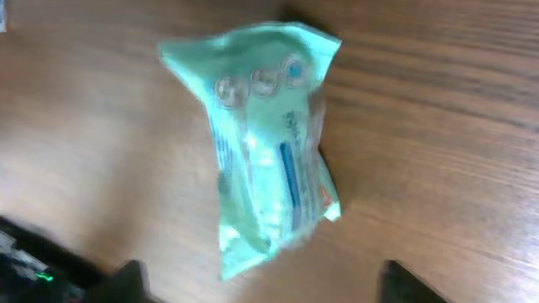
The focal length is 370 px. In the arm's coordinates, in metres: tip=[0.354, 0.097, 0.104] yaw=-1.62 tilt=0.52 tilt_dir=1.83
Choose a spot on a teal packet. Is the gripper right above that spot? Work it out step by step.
Teal packet: pixel (251, 70)
Where the gripper would land: (371, 107)
Error right in the picture ≈ -0.047 m
Error up in the picture ≈ 0.021 m
Picture right, in the arm's axes = (cos(yaw), sin(yaw)) = (cos(-1.62), sin(-1.62)) = (-0.049, -0.999)
Picture up, in the arm's axes = (-sin(yaw), cos(yaw)) = (0.999, -0.049)
Move = error right · picture right + error up · picture up = -0.047 · (-0.049, -0.999) + 0.021 · (0.999, -0.049) = (0.023, 0.046) m
Goal = tip + move = (0.354, 0.097) + (0.023, 0.046) = (0.377, 0.143) m
Length of the move = √(0.023² + 0.046²) = 0.051 m
Lined up (within 0.02 m)? 0.051 ≥ 0.02, so no
